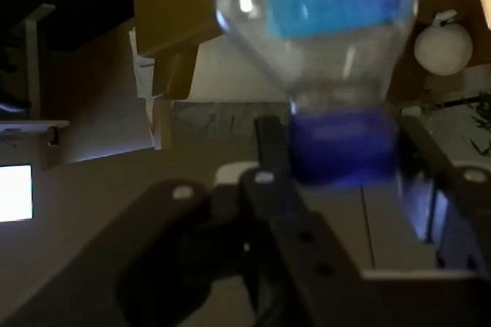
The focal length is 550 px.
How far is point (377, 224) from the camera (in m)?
3.544
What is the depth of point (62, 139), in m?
3.154
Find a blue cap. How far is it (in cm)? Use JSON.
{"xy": [339, 140], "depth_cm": 15.8}
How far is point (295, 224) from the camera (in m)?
0.101
